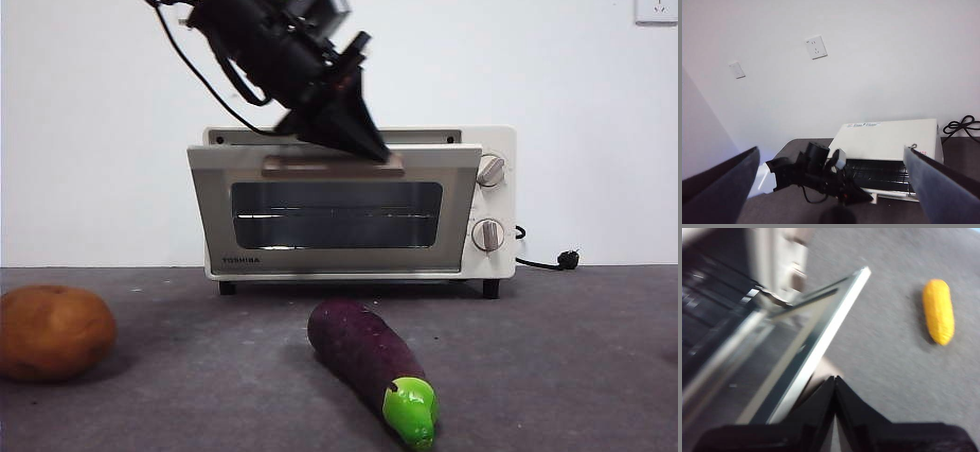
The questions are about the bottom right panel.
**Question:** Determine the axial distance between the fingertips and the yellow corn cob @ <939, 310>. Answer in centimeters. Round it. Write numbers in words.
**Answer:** twenty-five centimetres

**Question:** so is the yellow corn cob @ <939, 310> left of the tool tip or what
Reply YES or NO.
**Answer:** NO

